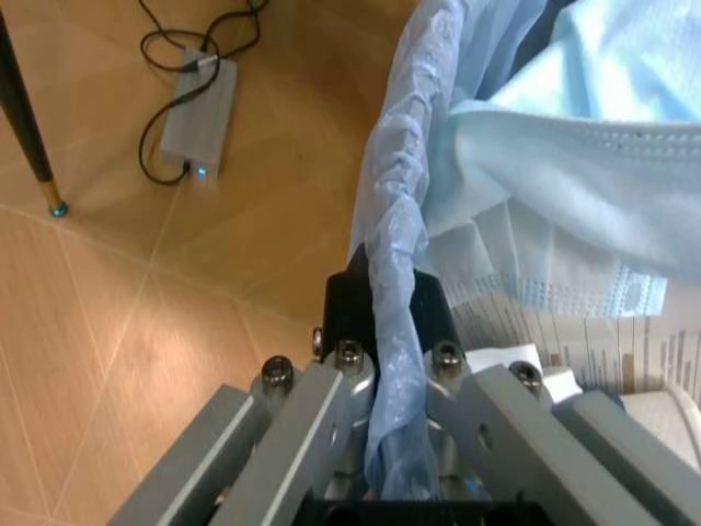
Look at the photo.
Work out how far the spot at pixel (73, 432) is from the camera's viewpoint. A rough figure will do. 26 inches
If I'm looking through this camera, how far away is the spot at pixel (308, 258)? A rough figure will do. 35 inches
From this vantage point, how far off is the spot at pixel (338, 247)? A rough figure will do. 36 inches
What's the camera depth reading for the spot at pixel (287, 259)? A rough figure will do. 35 inches
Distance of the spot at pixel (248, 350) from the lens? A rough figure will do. 31 inches
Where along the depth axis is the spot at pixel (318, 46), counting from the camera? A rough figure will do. 43 inches
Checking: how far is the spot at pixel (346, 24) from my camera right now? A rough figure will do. 46 inches
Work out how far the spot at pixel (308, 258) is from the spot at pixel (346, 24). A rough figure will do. 25 inches
